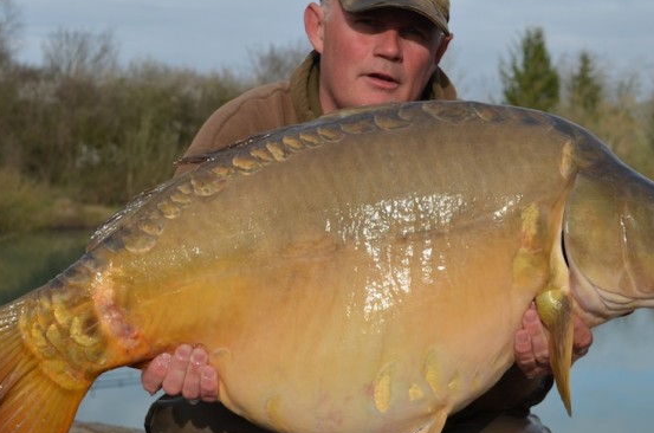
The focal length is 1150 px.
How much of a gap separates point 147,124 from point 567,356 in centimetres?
1960

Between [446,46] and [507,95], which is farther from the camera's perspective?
[507,95]

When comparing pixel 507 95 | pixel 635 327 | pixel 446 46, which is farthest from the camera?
pixel 507 95

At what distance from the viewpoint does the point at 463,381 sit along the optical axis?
193 cm

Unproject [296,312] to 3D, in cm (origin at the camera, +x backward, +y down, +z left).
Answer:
(-193, 16, 5)

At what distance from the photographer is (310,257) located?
195 centimetres

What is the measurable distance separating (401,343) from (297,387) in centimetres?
19

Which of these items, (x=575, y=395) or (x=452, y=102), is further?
(x=575, y=395)

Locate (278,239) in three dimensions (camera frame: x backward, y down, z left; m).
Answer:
(-1.95, 0.04, 0.08)

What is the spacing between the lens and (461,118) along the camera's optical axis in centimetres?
204

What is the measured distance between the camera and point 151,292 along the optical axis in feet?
6.35

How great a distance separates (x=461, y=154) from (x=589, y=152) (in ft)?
0.74

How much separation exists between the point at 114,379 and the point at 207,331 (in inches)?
257

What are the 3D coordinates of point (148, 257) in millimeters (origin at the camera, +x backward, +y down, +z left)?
(-1936, 69, 302)

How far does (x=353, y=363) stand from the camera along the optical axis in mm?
1914

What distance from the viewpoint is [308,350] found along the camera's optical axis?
192 cm

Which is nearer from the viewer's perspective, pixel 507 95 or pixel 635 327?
pixel 635 327

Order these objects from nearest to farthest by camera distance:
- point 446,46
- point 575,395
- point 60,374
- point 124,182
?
point 60,374 < point 446,46 < point 575,395 < point 124,182

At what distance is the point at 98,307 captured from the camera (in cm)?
192

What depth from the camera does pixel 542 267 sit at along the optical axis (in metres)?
1.94

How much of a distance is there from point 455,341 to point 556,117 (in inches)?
17.7

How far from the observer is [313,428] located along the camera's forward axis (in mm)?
1953

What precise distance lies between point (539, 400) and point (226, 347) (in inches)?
33.2
